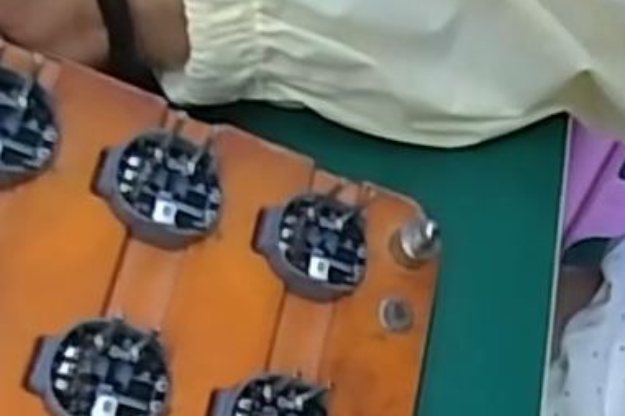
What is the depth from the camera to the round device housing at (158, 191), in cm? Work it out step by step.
Edges: (93, 184), (222, 184)
Real size across the view: about 3.1 cm
Apparent size = 222 - 93 = 129 px
Focal length: about 990 px
Depth = focal length * real size / apparent size = 990 * 3.1 / 129 = 23.8 cm
